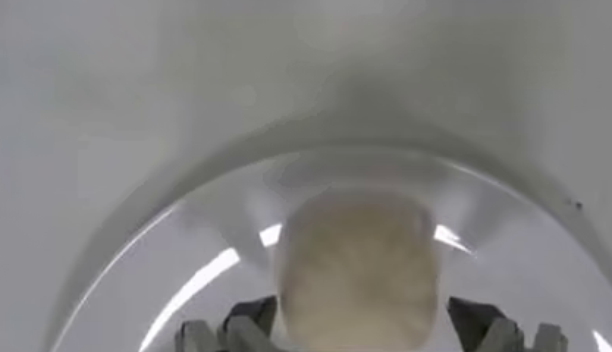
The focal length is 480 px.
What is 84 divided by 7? 12
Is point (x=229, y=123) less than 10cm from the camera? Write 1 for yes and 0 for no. 0
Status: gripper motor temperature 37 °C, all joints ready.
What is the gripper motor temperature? 37 °C
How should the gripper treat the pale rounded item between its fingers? Hold it gently, since it looks soft and could be squashed.
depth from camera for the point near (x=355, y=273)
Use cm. 25.0
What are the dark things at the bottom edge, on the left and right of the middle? They are the fingertips of the gripper.
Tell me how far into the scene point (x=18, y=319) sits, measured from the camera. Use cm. 25.1
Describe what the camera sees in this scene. A pale, rounded item that looks like a bun is between the dark tips of a gripper. Below it is a shiny, round, light-coloured surface like a plate or lid, resting on a plain greyish surface. The picture is rather blurry.
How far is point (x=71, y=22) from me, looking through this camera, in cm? 25.9
